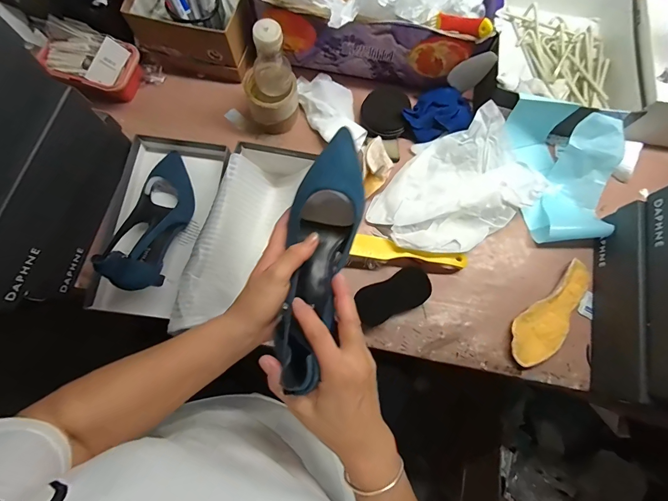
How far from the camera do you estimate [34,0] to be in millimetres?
636

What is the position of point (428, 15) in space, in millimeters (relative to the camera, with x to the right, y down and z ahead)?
(145, -361, 542)

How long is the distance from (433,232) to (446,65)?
0.963ft

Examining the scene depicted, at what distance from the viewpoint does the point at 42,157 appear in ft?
1.462

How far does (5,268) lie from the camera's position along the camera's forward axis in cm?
43.2

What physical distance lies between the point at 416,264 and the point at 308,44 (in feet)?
1.462

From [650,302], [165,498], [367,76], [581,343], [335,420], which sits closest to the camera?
[165,498]

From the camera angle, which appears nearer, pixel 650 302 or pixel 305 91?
pixel 650 302

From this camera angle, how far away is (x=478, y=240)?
1.960 ft

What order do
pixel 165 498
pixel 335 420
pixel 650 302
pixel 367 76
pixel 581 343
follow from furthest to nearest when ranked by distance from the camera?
1. pixel 367 76
2. pixel 581 343
3. pixel 650 302
4. pixel 335 420
5. pixel 165 498

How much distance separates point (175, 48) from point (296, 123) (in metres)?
0.250

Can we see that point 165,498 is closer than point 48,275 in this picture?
Yes

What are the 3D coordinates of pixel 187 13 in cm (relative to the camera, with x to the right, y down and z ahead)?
(-24.6, -39.8, 59.1)

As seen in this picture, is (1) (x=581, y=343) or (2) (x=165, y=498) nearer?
(2) (x=165, y=498)

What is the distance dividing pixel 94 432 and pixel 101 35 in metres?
0.647

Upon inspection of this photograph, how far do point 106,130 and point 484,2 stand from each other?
2.111 ft

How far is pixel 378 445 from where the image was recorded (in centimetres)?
31.8

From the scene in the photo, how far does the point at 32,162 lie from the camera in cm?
43.5

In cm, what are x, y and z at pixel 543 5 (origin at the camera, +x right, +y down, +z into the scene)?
(42.7, -50.1, 72.0)

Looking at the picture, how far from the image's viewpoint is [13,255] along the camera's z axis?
1.435 ft

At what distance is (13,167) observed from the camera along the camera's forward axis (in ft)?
1.355

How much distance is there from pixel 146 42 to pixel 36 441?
641mm

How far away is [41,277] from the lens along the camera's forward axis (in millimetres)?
501
